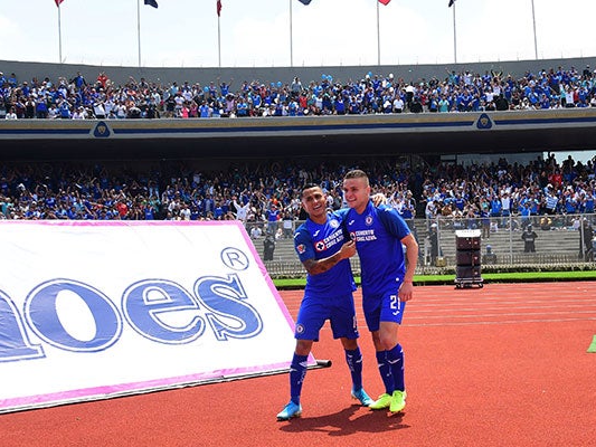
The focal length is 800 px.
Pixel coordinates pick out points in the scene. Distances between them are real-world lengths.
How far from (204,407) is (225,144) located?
34.0m

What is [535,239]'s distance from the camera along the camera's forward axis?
2693cm

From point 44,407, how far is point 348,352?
9.55ft

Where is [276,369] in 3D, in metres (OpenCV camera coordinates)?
(-0.24, 1.67, 9.17)

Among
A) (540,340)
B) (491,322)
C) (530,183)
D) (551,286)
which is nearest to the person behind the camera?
(540,340)

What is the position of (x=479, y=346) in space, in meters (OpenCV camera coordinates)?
(2.52, 1.72, 11.12)

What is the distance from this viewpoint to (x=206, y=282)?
31.6 feet

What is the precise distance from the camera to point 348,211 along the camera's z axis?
7.45m

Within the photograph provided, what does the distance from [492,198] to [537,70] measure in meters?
12.9

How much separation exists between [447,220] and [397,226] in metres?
20.6

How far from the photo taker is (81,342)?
26.7 feet

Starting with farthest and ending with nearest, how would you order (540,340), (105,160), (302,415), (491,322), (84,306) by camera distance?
1. (105,160)
2. (491,322)
3. (540,340)
4. (84,306)
5. (302,415)

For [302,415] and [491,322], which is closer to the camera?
[302,415]

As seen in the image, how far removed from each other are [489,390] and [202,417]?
2.79 m

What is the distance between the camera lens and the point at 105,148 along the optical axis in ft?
132

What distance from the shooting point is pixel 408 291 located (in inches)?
273

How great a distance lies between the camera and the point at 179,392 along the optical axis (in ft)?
27.1

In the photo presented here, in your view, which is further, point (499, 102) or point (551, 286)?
point (499, 102)

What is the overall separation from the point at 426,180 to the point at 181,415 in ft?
105

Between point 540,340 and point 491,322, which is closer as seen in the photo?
point 540,340

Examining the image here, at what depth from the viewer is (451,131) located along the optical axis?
124ft

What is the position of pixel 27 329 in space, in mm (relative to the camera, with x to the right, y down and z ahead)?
(-2676, 1045, 7900)

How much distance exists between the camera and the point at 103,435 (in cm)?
666
